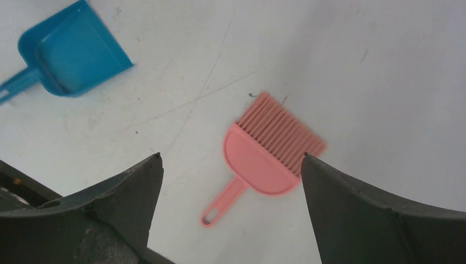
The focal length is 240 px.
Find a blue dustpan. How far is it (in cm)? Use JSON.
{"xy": [73, 54], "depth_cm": 34.1}
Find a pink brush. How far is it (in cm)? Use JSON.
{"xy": [267, 141], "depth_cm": 32.9}
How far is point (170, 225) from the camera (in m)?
0.316
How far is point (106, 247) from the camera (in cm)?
8.3
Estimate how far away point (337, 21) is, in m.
0.347
